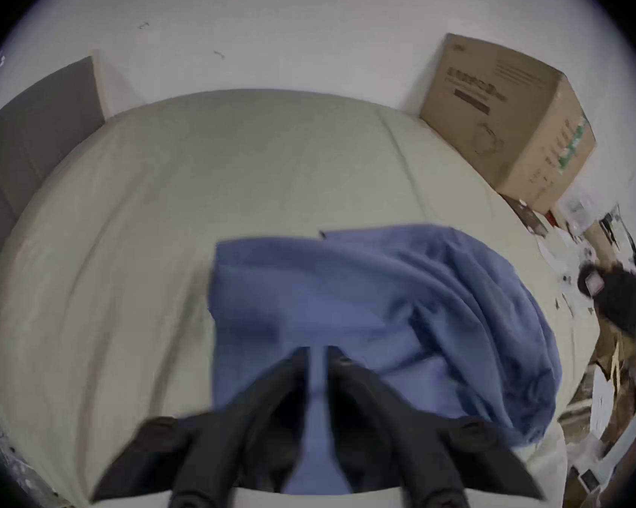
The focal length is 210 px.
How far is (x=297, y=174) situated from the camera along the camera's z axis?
1.035ft

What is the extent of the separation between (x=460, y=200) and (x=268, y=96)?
68.2 cm

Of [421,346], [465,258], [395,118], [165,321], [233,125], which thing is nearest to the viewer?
[165,321]

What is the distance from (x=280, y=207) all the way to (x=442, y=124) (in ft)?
2.917

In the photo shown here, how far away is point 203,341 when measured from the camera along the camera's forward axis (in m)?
0.158

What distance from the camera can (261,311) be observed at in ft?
0.558

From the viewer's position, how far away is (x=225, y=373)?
0.479ft

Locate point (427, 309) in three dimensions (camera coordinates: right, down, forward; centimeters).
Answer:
(11.5, 5.8, 20.2)

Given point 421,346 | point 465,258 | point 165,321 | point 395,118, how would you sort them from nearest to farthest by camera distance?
1. point 165,321
2. point 421,346
3. point 465,258
4. point 395,118

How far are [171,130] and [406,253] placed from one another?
1.849 ft

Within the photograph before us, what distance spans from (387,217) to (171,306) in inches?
11.31

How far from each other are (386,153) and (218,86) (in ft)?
2.466

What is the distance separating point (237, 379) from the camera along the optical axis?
0.474 ft

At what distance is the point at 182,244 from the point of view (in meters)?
0.209

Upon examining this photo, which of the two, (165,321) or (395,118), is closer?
(165,321)

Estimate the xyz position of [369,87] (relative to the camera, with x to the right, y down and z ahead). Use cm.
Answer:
(22.9, -73.6, 74.1)

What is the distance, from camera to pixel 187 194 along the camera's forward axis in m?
0.256

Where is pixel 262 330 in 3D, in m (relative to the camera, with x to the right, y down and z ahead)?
(-0.047, 0.064, 0.168)

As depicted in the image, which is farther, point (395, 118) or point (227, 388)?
point (395, 118)

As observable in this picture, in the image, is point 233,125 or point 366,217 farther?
point 233,125

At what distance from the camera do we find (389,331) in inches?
7.52

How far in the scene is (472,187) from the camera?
453 millimetres

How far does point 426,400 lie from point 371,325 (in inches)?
3.66
